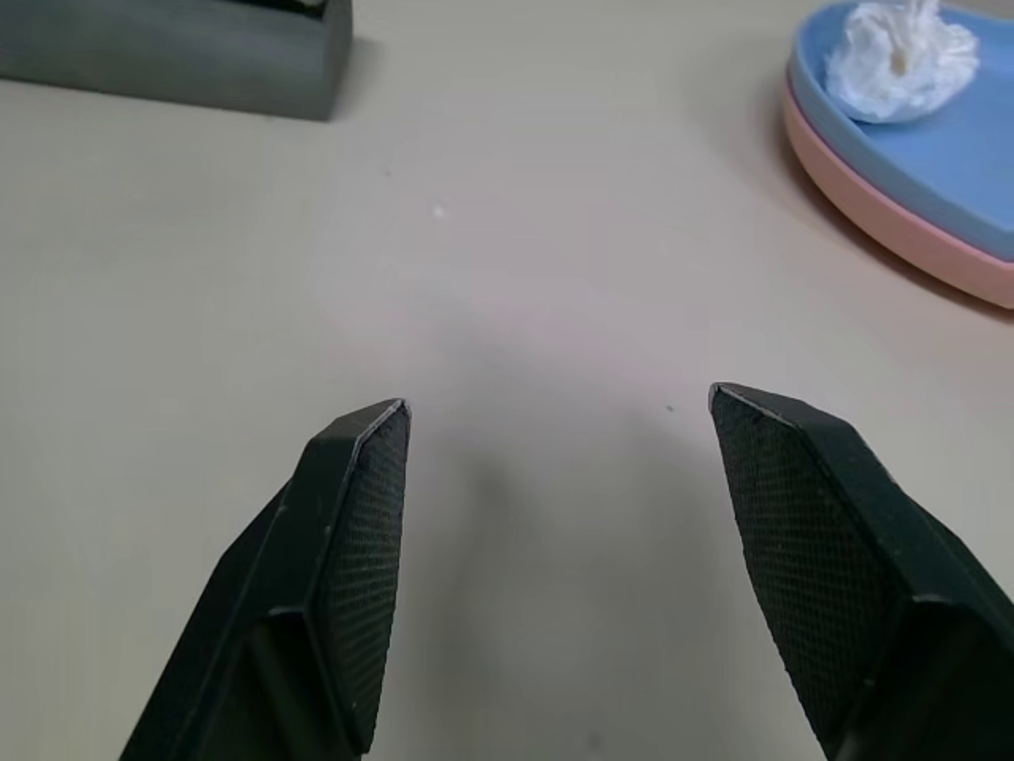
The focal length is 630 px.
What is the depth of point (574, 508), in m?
0.14
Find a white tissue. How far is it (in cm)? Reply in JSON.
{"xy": [899, 62], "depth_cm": 23.8}
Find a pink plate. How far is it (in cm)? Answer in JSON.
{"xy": [907, 233], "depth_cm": 21.1}
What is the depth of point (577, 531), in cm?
13.9
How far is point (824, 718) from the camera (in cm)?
6.8
